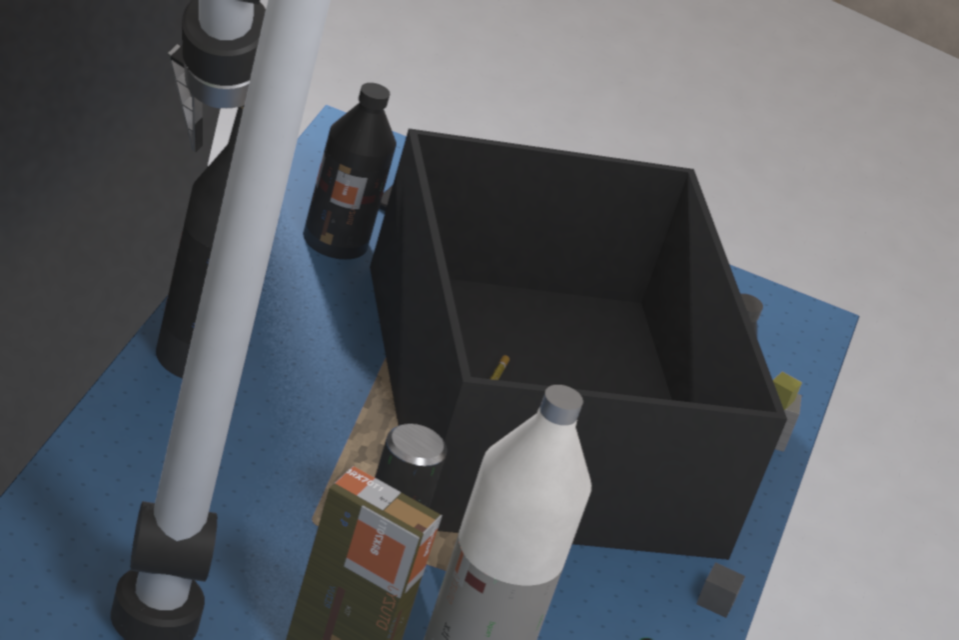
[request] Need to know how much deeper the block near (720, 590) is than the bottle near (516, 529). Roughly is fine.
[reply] 0.3 meters
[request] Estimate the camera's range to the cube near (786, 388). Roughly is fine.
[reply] 2.4 meters
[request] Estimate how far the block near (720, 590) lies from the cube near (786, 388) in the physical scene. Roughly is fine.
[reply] 0.3 meters
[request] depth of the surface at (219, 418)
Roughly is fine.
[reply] 1.9 meters
